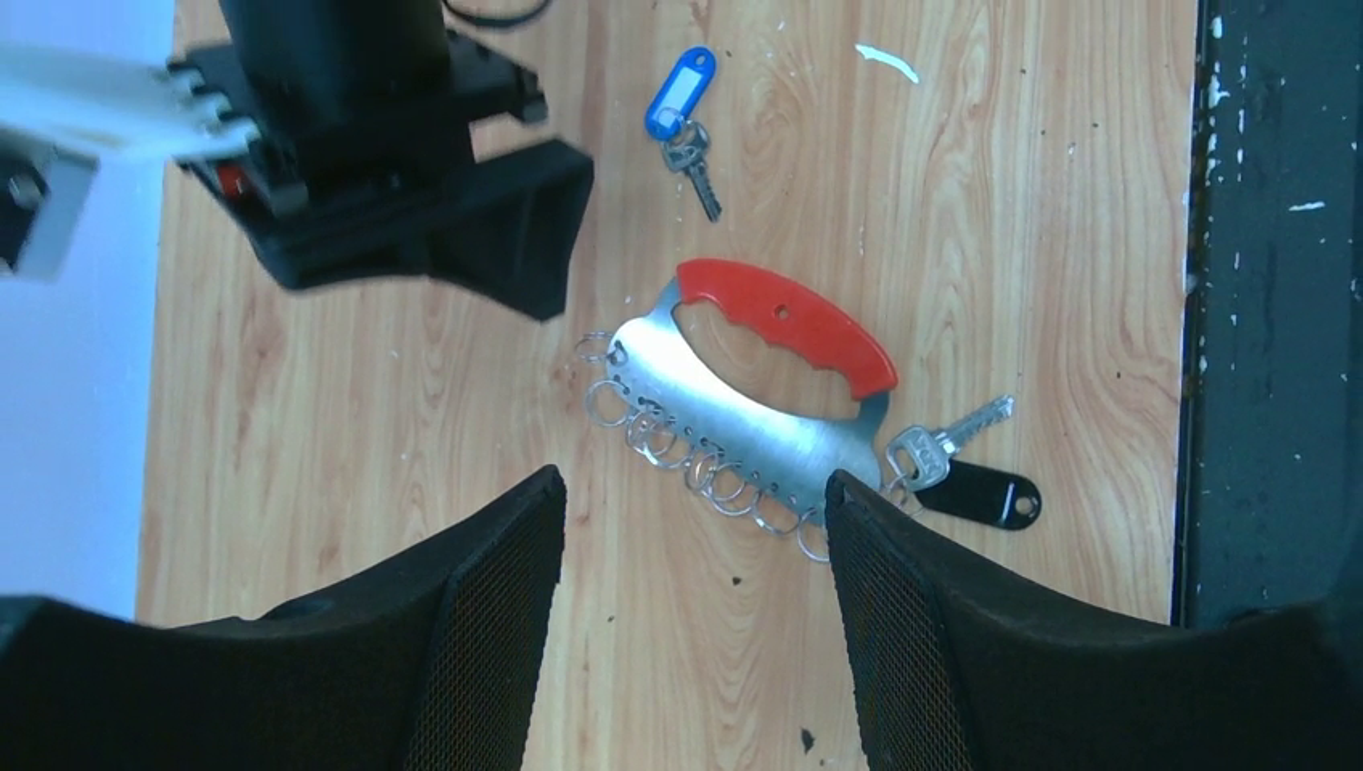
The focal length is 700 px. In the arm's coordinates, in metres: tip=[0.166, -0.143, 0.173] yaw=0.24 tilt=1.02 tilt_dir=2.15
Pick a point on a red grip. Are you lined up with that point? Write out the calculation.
Red grip: at (764, 301)
Going straight down, the gripper lands at: (881, 459)
Error right in the image: about -0.053 m
Error up in the image: about 0.071 m
Image right, in the arm's axes = (cos(yaw), sin(yaw)) = (cos(0.24), sin(0.24)) = (0.971, 0.238)
Image up, in the arm's axes = (-sin(yaw), cos(yaw)) = (-0.238, 0.971)
Move = error right * image right + error up * image up = -0.053 * (0.971, 0.238) + 0.071 * (-0.238, 0.971) = (-0.068, 0.056) m
Target = tip + move = (0.166, -0.143) + (-0.068, 0.056) = (0.098, -0.087) m
Distance to move = sqrt((-0.068)^2 + 0.056^2) = 0.088 m
Lined up (within 0.02 m)? 0.088 >= 0.02, so no
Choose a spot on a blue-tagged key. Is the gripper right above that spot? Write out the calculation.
Blue-tagged key: at (693, 73)
Going straight down, the gripper lands at: (881, 459)
Error right in the image: about -0.089 m
Error up in the image: about 0.184 m
Image right, in the arm's axes = (cos(yaw), sin(yaw)) = (cos(0.24), sin(0.24)) = (0.971, 0.238)
Image up, in the arm's axes = (-sin(yaw), cos(yaw)) = (-0.238, 0.971)
Move = error right * image right + error up * image up = -0.089 * (0.971, 0.238) + 0.184 * (-0.238, 0.971) = (-0.130, 0.157) m
Target = tip + move = (0.166, -0.143) + (-0.130, 0.157) = (0.036, 0.014) m
Distance to move = sqrt((-0.130)^2 + 0.157^2) = 0.204 m
Lined up (within 0.02 m)? 0.204 >= 0.02, so no
